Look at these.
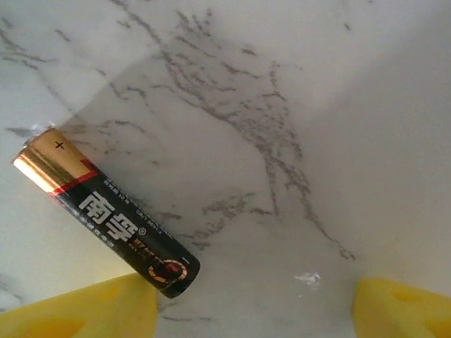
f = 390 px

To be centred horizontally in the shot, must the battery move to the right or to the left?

right

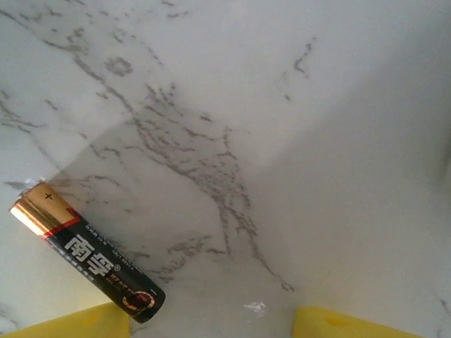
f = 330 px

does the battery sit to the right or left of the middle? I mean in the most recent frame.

left

